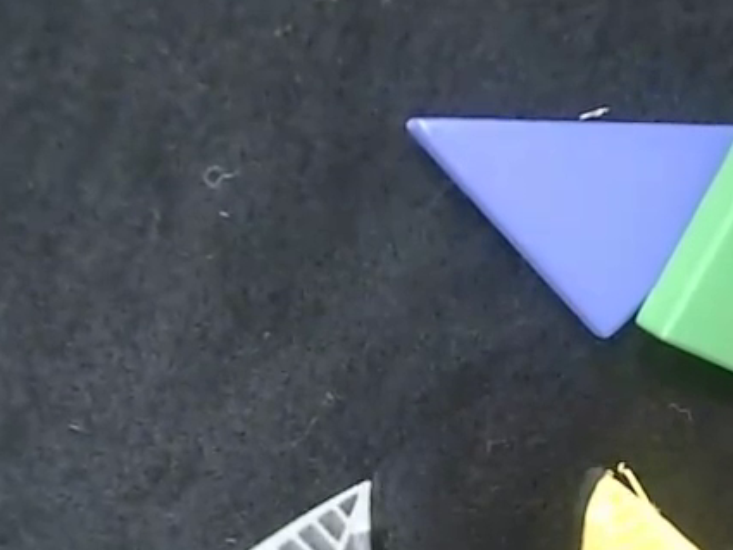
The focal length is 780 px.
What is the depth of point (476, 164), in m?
0.126
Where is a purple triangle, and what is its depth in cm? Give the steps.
Location: (595, 200)
Opposite edges: (569, 305), (574, 122)
Size in pixels = sqrt((574 - 569)**2 + (305 - 122)**2) = 183 px
Actual size ~ 2.9 cm
Depth = focal length * actual size / size in pixels = 780 * 2.9 / 183 = 12.4 cm
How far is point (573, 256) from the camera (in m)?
0.127
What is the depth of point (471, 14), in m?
0.127
